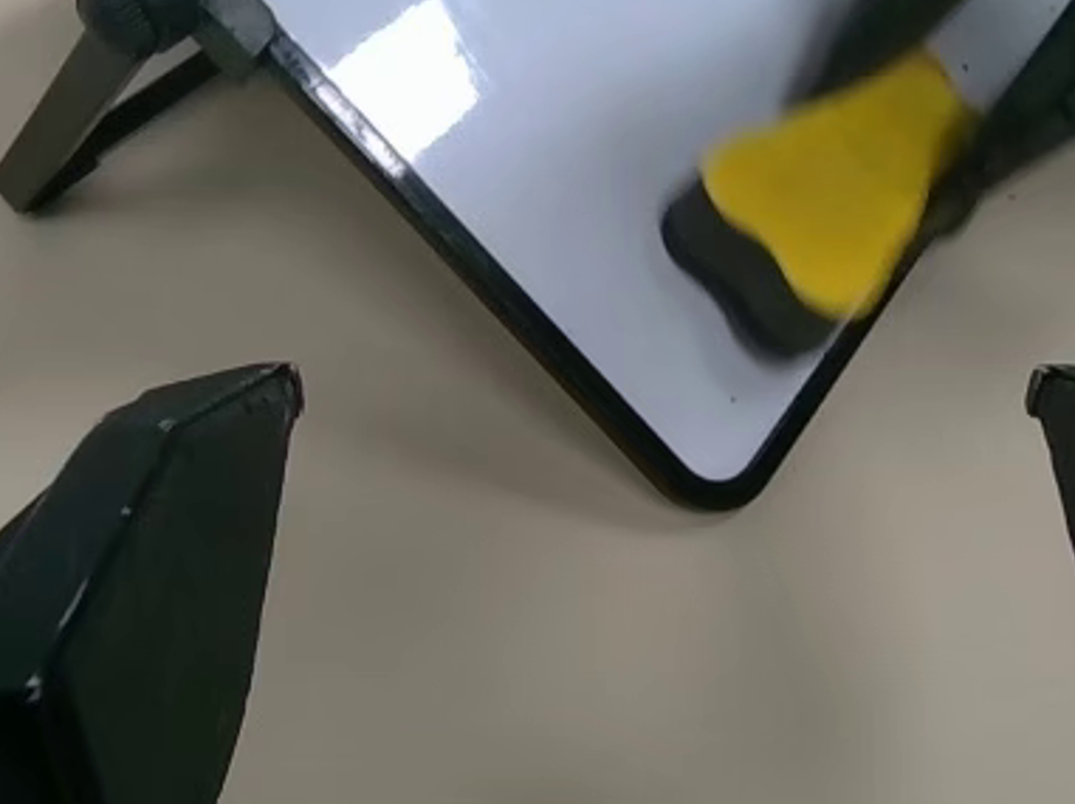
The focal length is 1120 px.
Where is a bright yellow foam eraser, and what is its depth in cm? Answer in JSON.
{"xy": [825, 187], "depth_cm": 18.4}
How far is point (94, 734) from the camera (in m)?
0.061
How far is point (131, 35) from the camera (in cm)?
17.5
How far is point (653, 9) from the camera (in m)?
0.219
